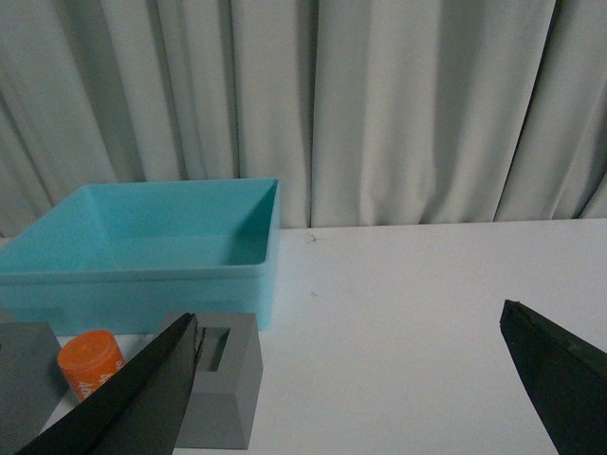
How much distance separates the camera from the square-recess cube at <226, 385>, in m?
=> 0.296 m
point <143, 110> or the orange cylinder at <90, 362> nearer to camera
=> The orange cylinder at <90, 362>
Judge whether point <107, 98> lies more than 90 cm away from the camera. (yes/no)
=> No
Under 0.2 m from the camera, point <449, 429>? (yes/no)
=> No
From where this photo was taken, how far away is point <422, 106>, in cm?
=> 55.9 cm
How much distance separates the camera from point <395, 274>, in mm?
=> 545 mm
